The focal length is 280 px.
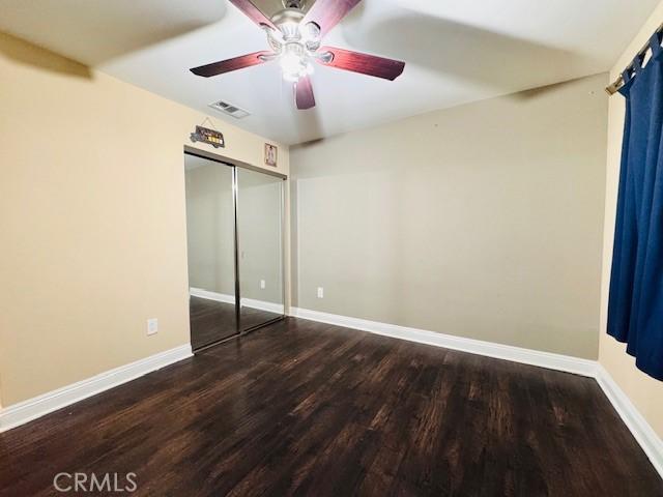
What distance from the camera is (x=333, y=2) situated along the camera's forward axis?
1.17 m

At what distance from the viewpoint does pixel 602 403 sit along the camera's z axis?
6.32 ft

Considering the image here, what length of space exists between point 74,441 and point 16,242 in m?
1.26

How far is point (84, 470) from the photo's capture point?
4.59 feet

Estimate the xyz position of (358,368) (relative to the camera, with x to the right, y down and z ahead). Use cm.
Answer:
(24, 107, 246)

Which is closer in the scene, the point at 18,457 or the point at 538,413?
the point at 18,457

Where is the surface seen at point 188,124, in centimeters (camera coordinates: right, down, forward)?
(-138, -119, 266)

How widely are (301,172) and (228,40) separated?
206 centimetres

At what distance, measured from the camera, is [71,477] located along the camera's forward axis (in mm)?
1358

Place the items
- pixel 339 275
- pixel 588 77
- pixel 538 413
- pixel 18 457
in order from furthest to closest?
pixel 339 275, pixel 588 77, pixel 538 413, pixel 18 457

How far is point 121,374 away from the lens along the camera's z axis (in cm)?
221

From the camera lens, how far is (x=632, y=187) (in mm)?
1551

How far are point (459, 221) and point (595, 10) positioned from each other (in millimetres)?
1633

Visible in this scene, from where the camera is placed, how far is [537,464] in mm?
1433

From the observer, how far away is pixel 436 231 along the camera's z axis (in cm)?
289

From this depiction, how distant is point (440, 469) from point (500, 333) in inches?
64.3

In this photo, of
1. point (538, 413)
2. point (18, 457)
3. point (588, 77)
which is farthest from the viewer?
point (588, 77)

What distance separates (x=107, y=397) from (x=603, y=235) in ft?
13.2

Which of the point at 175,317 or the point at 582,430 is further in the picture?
the point at 175,317

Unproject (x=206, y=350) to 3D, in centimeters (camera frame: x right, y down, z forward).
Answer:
(-128, 105, 283)

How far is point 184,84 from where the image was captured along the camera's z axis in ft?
7.45

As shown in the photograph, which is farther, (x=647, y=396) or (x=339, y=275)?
(x=339, y=275)

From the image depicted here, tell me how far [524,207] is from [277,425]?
2.65 m
